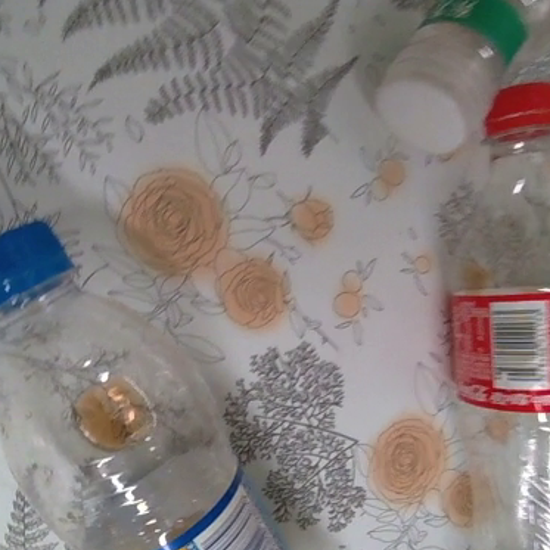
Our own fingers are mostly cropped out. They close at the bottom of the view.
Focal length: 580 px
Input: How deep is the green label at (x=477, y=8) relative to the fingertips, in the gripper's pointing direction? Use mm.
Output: 166
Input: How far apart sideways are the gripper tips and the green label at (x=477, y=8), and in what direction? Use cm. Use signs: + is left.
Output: -7.8
